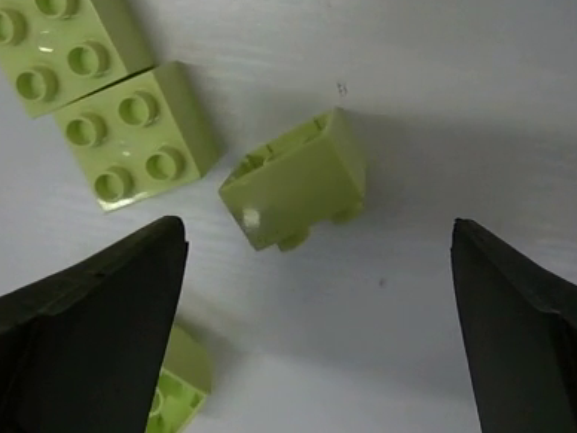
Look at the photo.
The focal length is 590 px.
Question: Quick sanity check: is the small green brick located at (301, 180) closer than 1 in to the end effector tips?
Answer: yes

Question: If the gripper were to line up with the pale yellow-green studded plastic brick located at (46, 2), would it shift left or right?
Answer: left

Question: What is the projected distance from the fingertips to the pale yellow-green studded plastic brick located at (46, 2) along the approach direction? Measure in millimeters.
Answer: 41 mm

